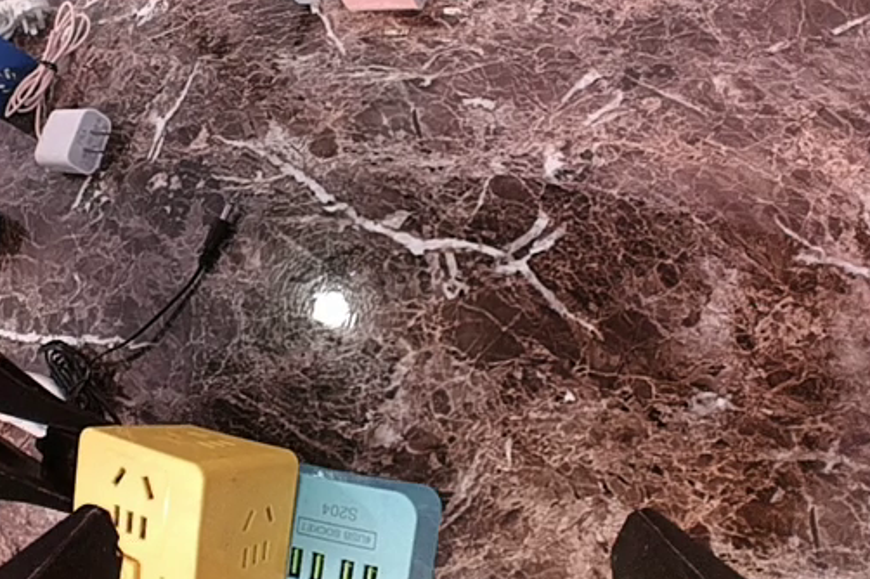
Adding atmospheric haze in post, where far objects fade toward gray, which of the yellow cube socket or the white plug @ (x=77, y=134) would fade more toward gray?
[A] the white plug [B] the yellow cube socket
A
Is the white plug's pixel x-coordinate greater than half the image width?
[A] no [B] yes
A
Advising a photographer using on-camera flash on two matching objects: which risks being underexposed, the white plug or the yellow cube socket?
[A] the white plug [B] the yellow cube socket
A
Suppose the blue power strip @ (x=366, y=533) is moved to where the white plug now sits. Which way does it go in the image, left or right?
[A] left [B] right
A
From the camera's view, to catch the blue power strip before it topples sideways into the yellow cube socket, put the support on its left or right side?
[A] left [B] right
A
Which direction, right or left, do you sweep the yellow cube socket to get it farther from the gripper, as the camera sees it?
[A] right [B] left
B
